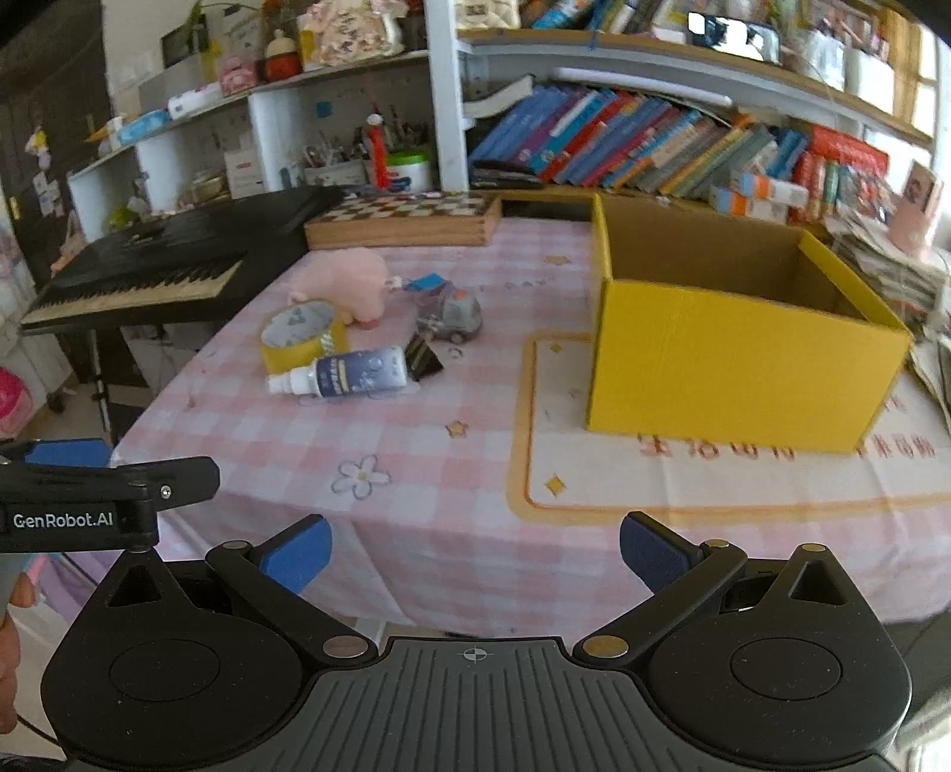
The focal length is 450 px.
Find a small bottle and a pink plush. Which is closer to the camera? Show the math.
Small bottle: at (358, 371), depth ≈ 32.6 cm
Pink plush: at (348, 279), depth ≈ 38.7 cm
Depths: 32.6 < 38.7
Answer: small bottle
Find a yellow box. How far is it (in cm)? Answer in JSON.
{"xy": [734, 331], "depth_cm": 22.4}
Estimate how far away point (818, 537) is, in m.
0.216
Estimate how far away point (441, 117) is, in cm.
57.8
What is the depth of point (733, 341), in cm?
22.9
